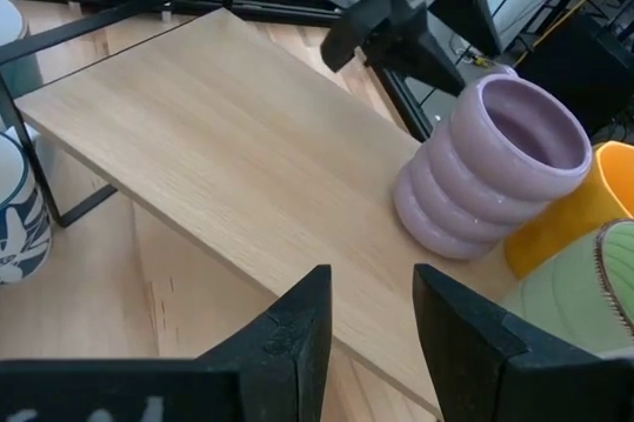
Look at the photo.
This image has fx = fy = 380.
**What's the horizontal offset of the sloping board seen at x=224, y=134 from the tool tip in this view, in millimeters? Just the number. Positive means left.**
95

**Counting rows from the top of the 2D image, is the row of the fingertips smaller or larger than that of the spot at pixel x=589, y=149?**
Larger.

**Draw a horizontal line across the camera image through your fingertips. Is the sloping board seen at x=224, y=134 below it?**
Nope.

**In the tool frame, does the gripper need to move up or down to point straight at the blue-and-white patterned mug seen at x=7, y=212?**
down

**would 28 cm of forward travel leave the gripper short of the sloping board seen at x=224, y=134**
Nope.

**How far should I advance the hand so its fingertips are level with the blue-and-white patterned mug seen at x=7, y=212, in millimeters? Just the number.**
127

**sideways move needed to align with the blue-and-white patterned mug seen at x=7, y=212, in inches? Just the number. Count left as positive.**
8.7

